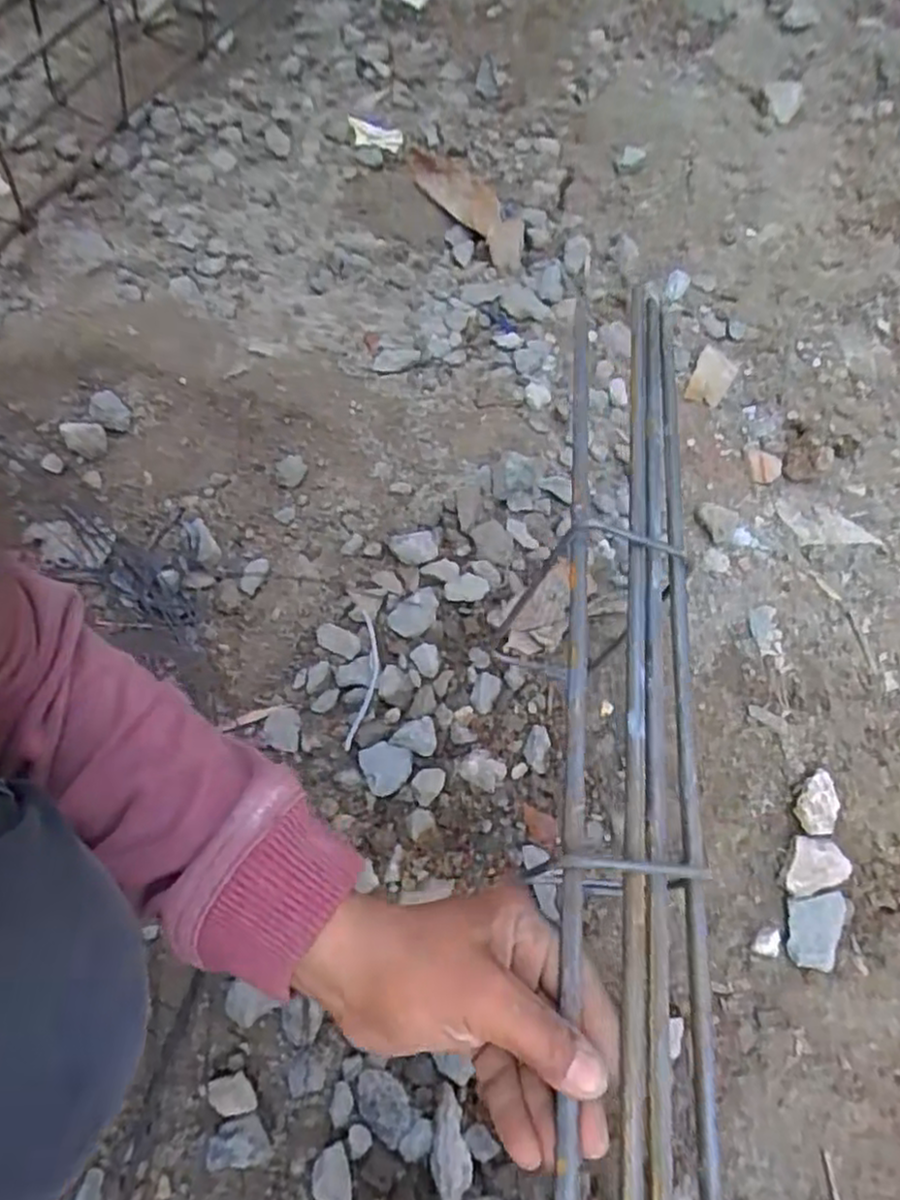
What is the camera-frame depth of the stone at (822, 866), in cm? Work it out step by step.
Edge pixels: (785, 870), (852, 870)
Real size across the view ≈ 4.8 cm
Size in pixels = 852 − 785 = 67 px
Focal length ≈ 710 px
Distance = focal length × real size ÷ size in pixels = 710 × 4.8 ÷ 67 = 50.9 cm
